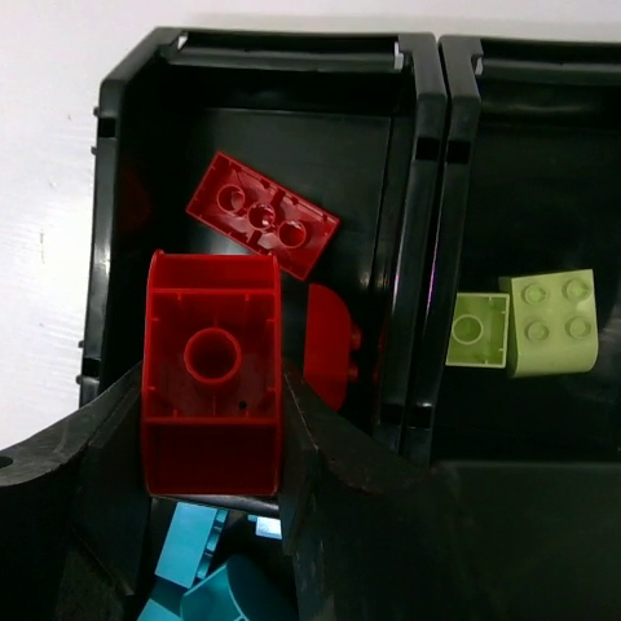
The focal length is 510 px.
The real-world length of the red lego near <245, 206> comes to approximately 0.063 metres.
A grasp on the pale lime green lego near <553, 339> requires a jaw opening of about 0.034 metres.
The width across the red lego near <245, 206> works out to 0.031 metres.
